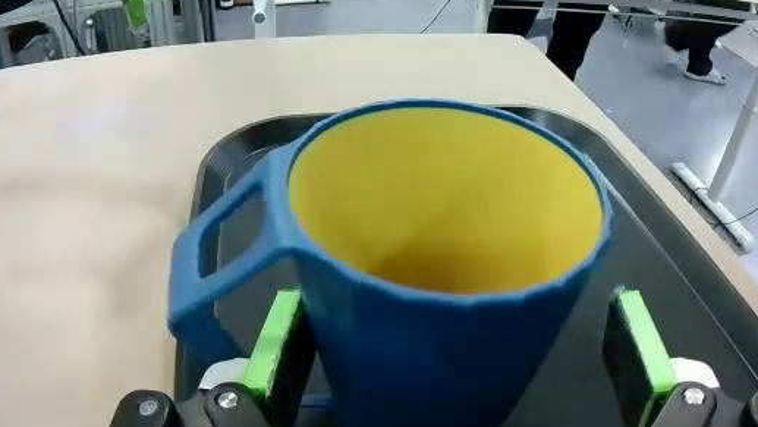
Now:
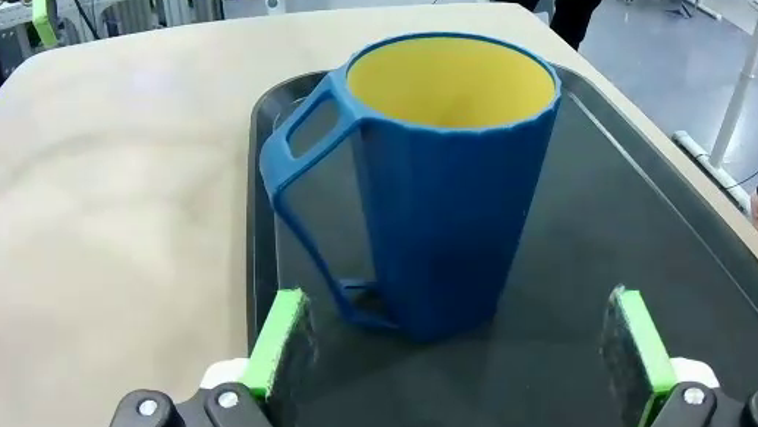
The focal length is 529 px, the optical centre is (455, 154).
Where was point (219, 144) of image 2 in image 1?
[163, 203]
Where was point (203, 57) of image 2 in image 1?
[161, 89]
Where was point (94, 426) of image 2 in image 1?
out of view
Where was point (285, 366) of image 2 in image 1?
on the gripper
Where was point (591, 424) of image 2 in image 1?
out of view
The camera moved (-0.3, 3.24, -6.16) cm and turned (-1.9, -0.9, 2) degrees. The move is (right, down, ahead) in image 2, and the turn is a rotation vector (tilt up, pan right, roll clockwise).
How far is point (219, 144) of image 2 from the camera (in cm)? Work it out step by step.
Same point in image 1: (163, 203)
Lens distortion: too large to triangulate
Estimated depth ≈ 34.6 cm
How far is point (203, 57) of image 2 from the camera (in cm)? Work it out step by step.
Same point in image 1: (161, 89)
Lens distortion: too large to triangulate
Estimated depth ≈ 45.5 cm
